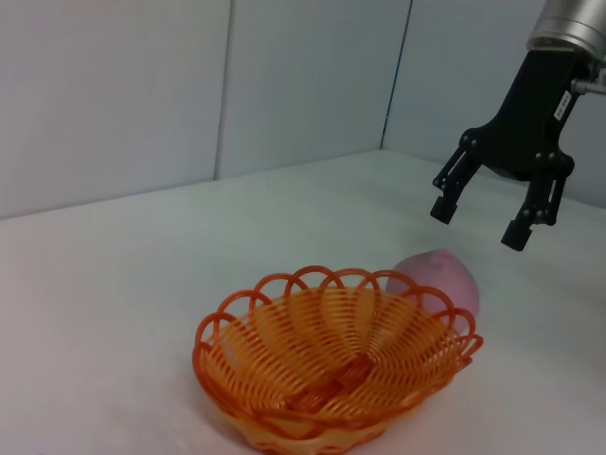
Question: At what distance from the camera does pixel (77,154) appear? Tell me briefly.
Answer: Pixel (77,154) is at a depth of 19.6 in.

Question: how much further back is the peach at pixel (438,282) compared to the basket at pixel (333,366)
Answer in a sentence.
Answer: The camera's distance to the peach at pixel (438,282) is greater than its distance to the basket at pixel (333,366) by 2.1 in.

Question: Would you say pixel (73,39) is behind pixel (599,410), depth-wise, from the camera's view? True or false?
Answer: true

Question: Looking at this photo, what's the depth of pixel (101,247)? Tell me briefly.
Answer: The camera is separated from pixel (101,247) by 17.4 in.

Question: Give me the direct distance from the peach at pixel (438,282) to pixel (599,410). Answer in a sentence.
Answer: The Euclidean distance from the peach at pixel (438,282) to pixel (599,410) measures 4.6 in.

Question: What is the true 3D distance from pixel (101,247) to the basket at pixel (333,366)? Answer in a sentence.
Answer: The distance separating pixel (101,247) and the basket at pixel (333,366) is roughly 8.4 in.

Question: Can you tell if pixel (73,190) is more than 46 in away from the camera? True or false?
Answer: false

Question: From where this photo was taken, how far away is pixel (288,66)? Tell me briefly.
Answer: The z-distance from the camera to pixel (288,66) is 26.5 in.

